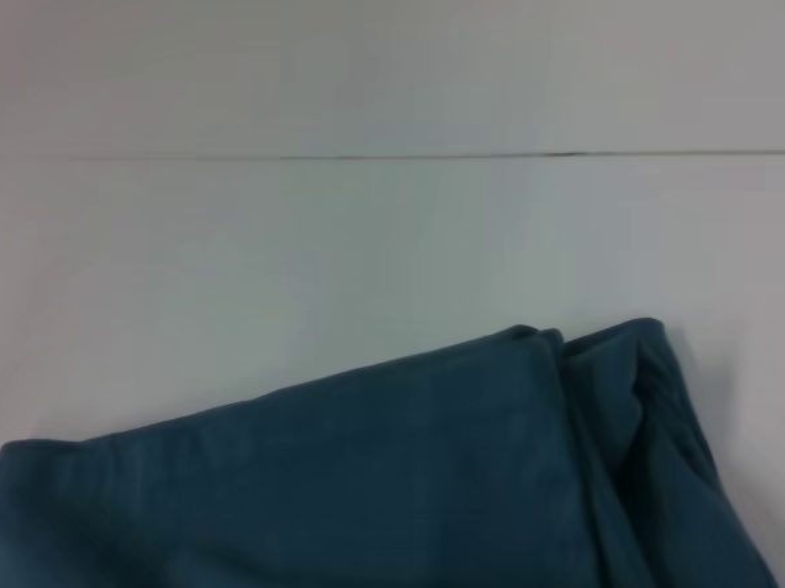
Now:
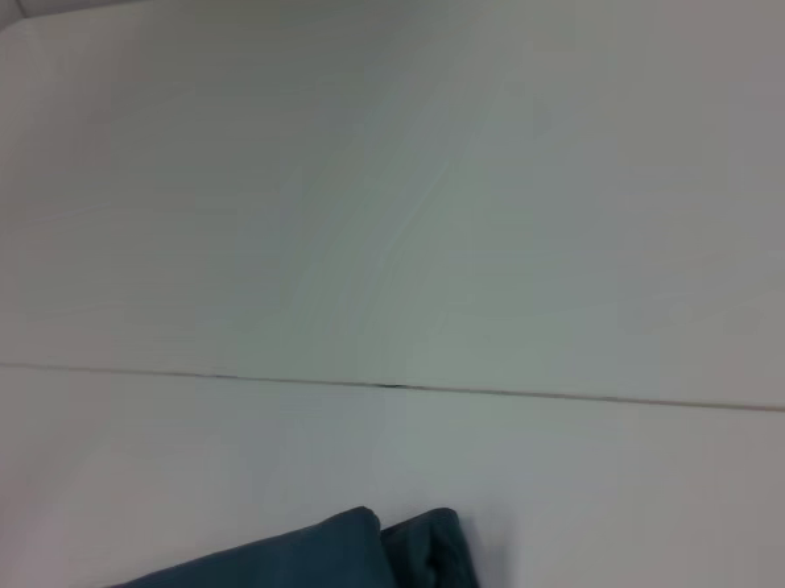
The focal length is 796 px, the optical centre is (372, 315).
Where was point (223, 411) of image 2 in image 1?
[348, 210]
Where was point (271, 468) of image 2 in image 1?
[411, 275]
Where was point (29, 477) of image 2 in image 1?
[136, 289]
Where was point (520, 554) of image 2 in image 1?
[750, 376]
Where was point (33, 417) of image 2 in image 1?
[133, 221]
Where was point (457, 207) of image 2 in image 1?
out of view
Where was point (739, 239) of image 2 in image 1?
out of view
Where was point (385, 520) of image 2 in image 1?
[562, 334]
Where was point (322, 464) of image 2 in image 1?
[475, 269]
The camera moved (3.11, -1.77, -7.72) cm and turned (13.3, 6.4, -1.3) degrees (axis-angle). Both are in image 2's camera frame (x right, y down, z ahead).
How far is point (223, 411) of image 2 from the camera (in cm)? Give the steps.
In image 1: (348, 210)
Lens distortion: small
Without the rotation = (348, 210) rotated by (-13.3, -6.4, 1.3) degrees = (258, 394)
Shift in x = 258 - 223 = 35 px
Pixels from centre = 258 - 372 = -114 px
Depth = (focal length * move right - pixels from centre * move ahead) / shift = (796 * 3.11 - (-114) * (-7.72)) / 35 = (2475.56 - 880.08) / 35 = 1595.48 / 35 = 45.6 cm
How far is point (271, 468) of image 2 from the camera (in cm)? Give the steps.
In image 1: (411, 275)
Lens distortion: small
Without the rotation = (411, 275) rotated by (-13.3, -6.4, 1.3) degrees = (320, 462)
Shift in x = 320 - 271 = 49 px
Pixels from centre = 320 - 372 = -52 px
Depth = (focal length * move right - pixels from centre * move ahead) / shift = (796 * 3.11 - (-52) * (-7.72)) / 49 = (2475.56 - 401.44) / 49 = 2074.12 / 49 = 42.3 cm
